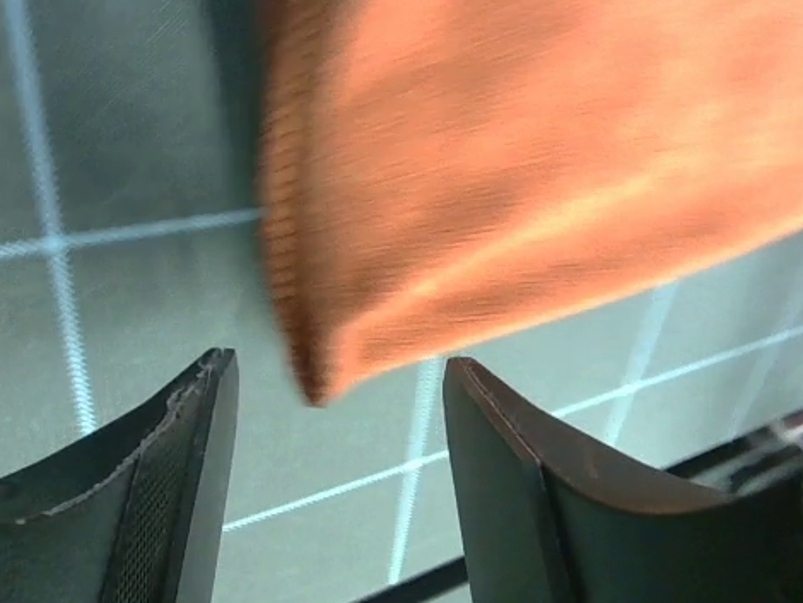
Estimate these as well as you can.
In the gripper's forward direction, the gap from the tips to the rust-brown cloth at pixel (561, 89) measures 6.6 centimetres.
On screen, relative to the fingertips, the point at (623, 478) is lower.
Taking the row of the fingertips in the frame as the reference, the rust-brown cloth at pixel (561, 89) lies above it.
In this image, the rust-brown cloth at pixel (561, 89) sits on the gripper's right.
